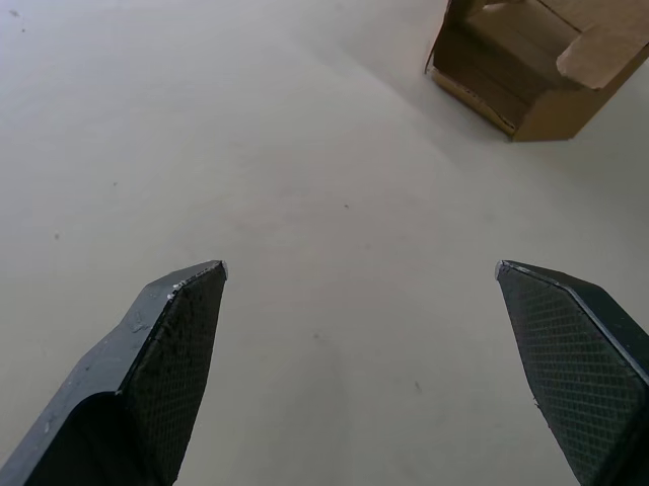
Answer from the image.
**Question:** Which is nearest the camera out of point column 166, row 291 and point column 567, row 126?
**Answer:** Point column 166, row 291 is in front.

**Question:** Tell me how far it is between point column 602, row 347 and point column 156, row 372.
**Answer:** About 2.8 inches apart.

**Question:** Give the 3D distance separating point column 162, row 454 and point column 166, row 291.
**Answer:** Somewhere around 1.1 inches.

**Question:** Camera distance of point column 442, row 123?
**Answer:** 8.2 inches.

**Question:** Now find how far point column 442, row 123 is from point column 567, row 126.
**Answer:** Roughly 2.7 inches.

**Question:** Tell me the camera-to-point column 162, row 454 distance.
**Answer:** Maybe 2.6 inches.

